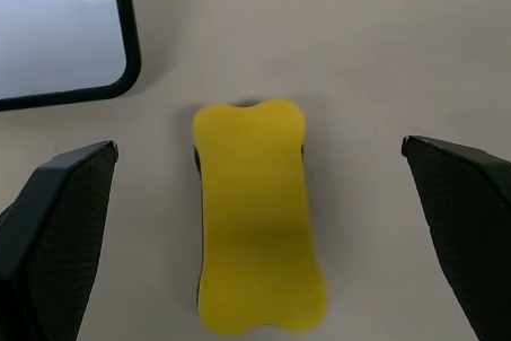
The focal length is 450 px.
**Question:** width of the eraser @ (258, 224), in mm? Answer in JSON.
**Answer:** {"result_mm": 32}

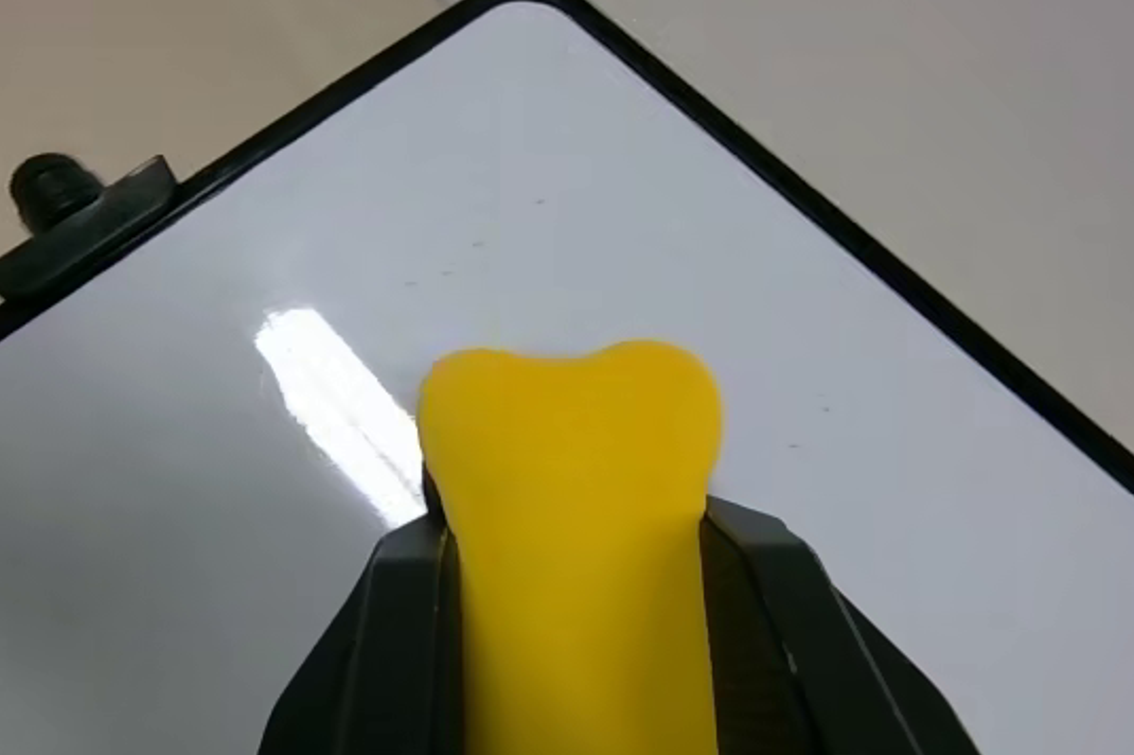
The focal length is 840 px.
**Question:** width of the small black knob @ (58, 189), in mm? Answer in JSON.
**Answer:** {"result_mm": 11}

